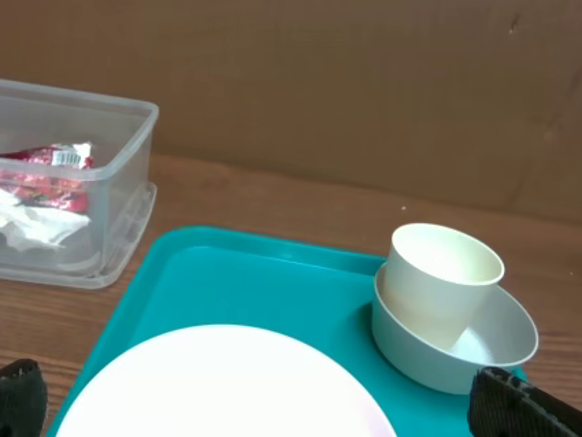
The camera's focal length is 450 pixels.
From the viewpoint of this photo, the point at column 37, row 399 is 9 cm away.
The estimated depth of the point at column 152, row 330 from the camera is 32 cm.
Comparing how far the point at column 401, row 296 and the point at column 562, row 188 are from the camera, the nearer is the point at column 401, row 296.
